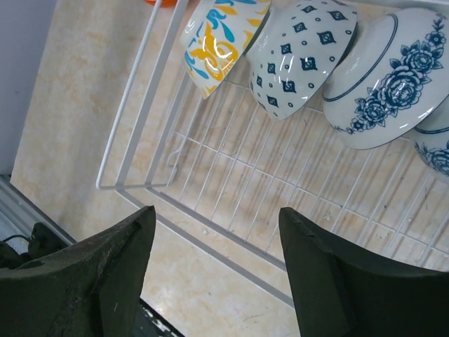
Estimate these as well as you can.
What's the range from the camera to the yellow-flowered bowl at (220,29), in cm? 24.2 cm
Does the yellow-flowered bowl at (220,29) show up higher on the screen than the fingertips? yes
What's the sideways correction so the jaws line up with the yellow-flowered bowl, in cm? right by 0.1 cm
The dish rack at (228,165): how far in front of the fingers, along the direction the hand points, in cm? 17.5 cm
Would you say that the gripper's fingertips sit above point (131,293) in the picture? yes
